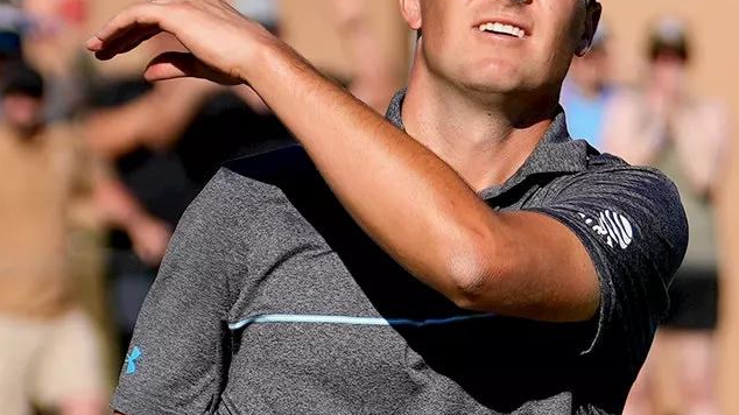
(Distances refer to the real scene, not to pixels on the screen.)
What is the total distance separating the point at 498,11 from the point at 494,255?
747 mm

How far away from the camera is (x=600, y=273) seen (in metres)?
5.29

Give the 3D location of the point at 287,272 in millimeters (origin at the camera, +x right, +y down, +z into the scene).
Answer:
(-104, 82, 5504)

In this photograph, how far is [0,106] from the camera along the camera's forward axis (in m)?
17.7

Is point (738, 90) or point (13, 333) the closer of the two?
point (13, 333)

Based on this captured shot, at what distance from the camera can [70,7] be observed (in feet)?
65.9

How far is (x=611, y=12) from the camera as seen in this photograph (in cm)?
2249

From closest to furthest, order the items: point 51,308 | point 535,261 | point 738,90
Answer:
point 535,261
point 51,308
point 738,90

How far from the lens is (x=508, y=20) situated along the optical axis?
5.57m

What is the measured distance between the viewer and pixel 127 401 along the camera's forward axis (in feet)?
18.5

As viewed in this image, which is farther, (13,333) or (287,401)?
(13,333)

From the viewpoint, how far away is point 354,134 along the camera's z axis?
4.88 metres

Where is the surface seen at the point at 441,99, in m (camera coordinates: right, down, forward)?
(0.10, -0.15, 5.83)

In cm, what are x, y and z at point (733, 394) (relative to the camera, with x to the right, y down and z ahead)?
(187, 96, 2228)

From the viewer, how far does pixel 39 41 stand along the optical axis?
62.3 feet

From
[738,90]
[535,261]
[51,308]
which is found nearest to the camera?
[535,261]

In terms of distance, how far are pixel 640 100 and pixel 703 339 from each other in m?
1.07

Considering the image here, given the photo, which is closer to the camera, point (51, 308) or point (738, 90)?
point (51, 308)

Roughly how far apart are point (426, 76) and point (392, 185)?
41.5 inches

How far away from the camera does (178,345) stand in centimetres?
559

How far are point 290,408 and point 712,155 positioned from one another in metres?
13.4

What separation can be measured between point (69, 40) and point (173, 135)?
1.40m

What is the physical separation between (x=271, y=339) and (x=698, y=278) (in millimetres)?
13185
